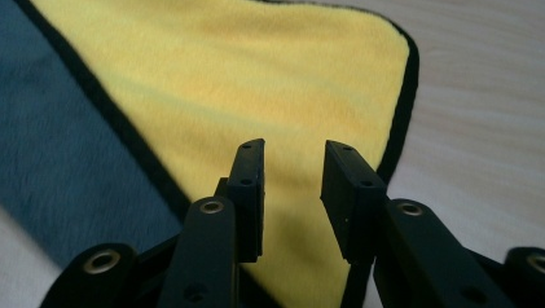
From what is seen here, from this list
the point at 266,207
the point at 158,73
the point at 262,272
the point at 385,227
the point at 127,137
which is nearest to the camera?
the point at 385,227

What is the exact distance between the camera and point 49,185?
13.4cm

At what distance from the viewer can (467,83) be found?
185 millimetres

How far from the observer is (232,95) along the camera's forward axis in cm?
17.3

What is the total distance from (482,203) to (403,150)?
0.149ft

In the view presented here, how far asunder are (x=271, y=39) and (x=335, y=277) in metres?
0.162

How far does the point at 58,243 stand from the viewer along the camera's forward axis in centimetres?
11.9

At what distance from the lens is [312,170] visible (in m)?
0.147

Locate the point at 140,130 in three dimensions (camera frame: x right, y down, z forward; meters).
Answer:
(-0.075, -0.014, 0.158)

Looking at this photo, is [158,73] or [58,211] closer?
[58,211]

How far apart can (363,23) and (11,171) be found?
0.776 feet

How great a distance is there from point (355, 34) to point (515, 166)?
0.130 m

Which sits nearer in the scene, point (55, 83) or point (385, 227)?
point (385, 227)

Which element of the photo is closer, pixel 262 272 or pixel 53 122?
pixel 262 272

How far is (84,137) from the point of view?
0.508 ft

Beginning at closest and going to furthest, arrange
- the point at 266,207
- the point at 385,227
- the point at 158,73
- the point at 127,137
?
the point at 385,227, the point at 266,207, the point at 127,137, the point at 158,73

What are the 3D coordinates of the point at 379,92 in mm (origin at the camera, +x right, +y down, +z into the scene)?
(68, -39, 178)

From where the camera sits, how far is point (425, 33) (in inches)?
8.29

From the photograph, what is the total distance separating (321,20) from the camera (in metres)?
0.208

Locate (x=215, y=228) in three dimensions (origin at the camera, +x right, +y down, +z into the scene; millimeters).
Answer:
(-13, 16, 62)

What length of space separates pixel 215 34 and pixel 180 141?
3.63 inches

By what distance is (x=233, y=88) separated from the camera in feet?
0.576

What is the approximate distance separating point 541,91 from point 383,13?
118 mm
